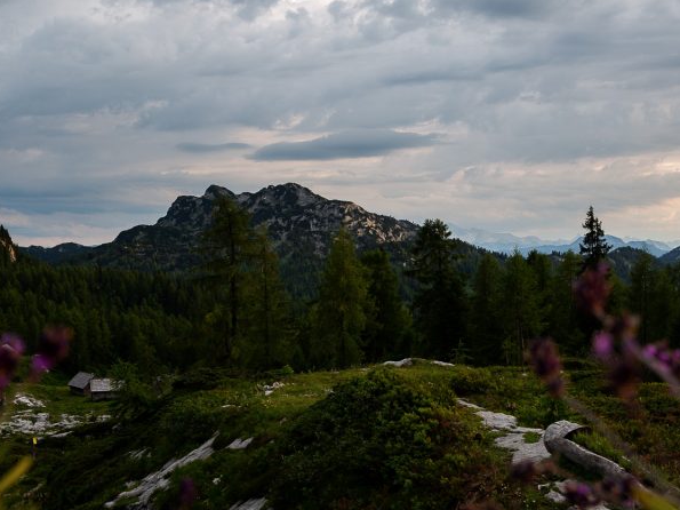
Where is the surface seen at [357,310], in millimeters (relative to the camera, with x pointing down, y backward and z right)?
(3786, -40616, 1257)

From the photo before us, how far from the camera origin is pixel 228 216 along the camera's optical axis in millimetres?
38032

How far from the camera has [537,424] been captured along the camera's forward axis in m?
13.7

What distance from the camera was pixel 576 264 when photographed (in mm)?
53345

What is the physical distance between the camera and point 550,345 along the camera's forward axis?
5.75ft

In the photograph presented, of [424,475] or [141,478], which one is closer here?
[424,475]

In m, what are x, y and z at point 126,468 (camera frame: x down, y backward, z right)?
(7.51, -21.88, -7.41)

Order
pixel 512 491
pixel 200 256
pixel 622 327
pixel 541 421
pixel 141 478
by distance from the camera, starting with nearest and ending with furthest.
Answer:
pixel 622 327, pixel 512 491, pixel 541 421, pixel 141 478, pixel 200 256

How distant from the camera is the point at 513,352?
3977 cm

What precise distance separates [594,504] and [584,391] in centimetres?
1780

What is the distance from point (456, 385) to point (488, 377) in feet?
4.67

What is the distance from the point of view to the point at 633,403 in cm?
138

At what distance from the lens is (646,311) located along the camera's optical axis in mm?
50205

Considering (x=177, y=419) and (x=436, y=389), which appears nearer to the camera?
(x=436, y=389)

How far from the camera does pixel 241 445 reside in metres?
18.4

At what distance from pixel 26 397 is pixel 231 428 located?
6535 centimetres

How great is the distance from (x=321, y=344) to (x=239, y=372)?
33.7 ft

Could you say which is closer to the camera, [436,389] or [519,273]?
[436,389]

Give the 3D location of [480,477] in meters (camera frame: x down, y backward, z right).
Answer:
(3.84, -10.17, 2.44)

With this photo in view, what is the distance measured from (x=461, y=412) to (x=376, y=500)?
379 cm

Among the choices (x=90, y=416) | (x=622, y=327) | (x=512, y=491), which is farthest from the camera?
(x=90, y=416)

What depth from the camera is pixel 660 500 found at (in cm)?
117

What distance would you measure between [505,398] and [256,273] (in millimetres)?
24317
